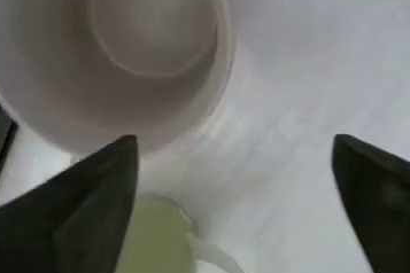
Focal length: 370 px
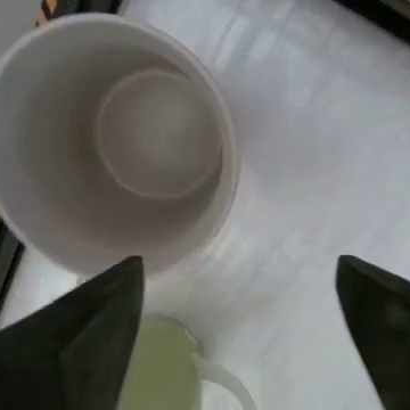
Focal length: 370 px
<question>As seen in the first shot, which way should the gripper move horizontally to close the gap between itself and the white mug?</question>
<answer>Left.</answer>
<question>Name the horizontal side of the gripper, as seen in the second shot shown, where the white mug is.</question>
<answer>Left.</answer>
